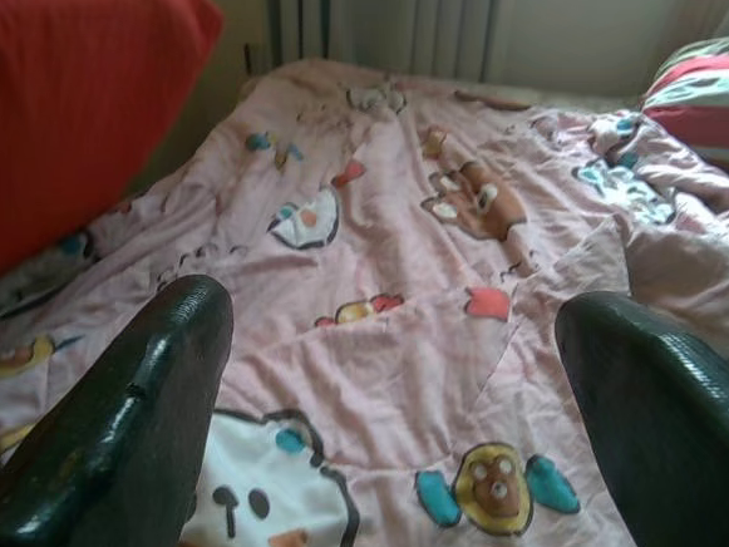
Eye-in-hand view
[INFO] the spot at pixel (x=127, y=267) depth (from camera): 62.0 centimetres
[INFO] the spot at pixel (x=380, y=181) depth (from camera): 78.1 centimetres
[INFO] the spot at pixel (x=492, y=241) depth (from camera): 73.1 centimetres
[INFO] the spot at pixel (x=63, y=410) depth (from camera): 6.0 centimetres
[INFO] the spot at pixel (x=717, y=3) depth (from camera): 114.1 centimetres
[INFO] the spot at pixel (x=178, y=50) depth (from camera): 53.3 centimetres
